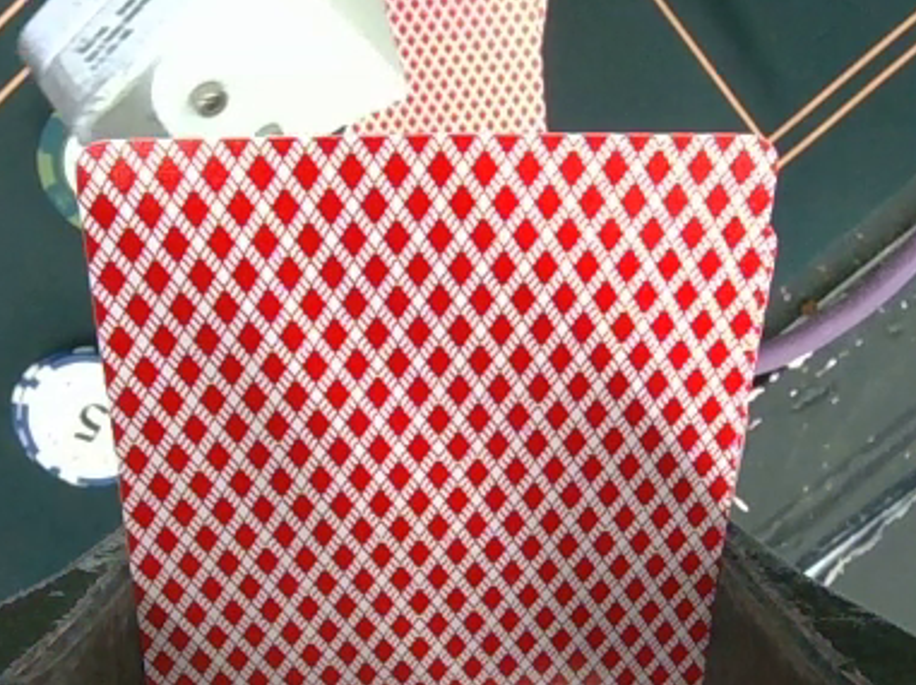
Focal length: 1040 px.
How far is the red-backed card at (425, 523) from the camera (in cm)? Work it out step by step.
Physical size ≈ 6.2 cm
Edges: (129, 533), (725, 514)
Size in the image = √((725 − 129)² + (533 − 514)²) = 596 px
Depth = focal length × physical size ÷ size in the image = 1040 × 6.2 ÷ 596 = 10.8 cm
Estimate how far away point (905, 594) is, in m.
0.35
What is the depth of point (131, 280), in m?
0.10
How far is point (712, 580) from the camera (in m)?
0.12
